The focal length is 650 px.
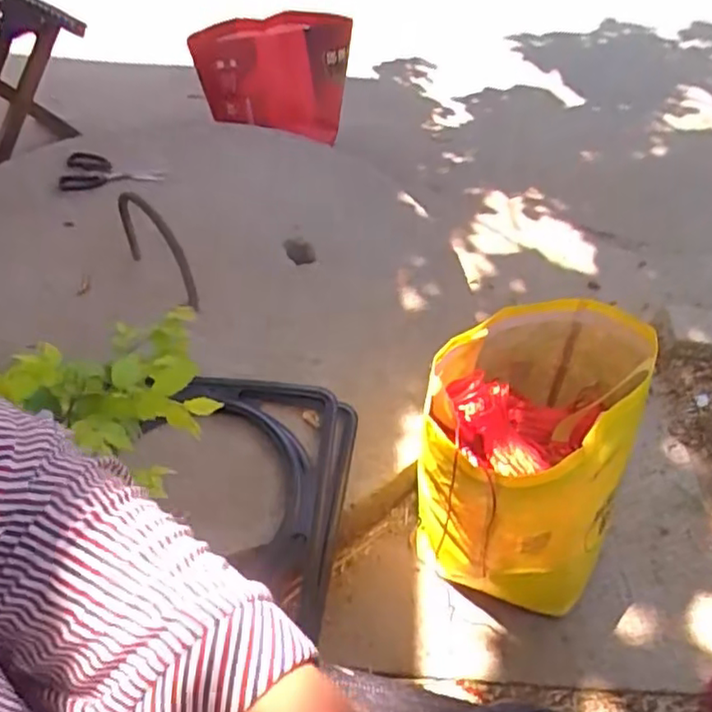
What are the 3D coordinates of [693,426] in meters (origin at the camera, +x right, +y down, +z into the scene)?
(0.469, 0.098, 0.905)

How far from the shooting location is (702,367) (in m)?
0.960

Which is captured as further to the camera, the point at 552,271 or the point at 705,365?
the point at 552,271

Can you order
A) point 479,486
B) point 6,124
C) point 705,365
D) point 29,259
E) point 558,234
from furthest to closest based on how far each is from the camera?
point 6,124 > point 558,234 > point 29,259 > point 705,365 > point 479,486

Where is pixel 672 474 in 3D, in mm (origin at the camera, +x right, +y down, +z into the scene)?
(419, 158, 863)

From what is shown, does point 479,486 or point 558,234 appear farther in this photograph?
point 558,234

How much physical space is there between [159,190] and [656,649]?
40.07 inches

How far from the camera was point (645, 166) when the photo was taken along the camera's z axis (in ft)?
4.712

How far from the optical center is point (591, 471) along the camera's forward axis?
1.960 ft

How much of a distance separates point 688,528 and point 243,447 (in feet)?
1.837

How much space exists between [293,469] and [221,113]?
119.8 cm

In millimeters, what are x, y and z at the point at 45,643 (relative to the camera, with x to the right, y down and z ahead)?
(-113, 105, 237)

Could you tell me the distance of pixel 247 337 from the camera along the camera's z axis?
3.110ft

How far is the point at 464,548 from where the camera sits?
0.674 m

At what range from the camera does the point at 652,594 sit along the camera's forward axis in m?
0.749

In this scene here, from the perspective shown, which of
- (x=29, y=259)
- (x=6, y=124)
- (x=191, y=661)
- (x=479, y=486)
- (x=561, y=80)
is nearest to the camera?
(x=191, y=661)

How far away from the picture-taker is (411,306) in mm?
971

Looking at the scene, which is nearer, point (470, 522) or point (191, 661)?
point (191, 661)

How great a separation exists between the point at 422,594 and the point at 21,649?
0.572 m

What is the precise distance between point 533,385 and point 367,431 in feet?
0.699

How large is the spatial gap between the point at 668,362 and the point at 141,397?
2.754ft

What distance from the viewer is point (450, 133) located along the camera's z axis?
1.556 metres

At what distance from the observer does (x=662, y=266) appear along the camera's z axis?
1174mm
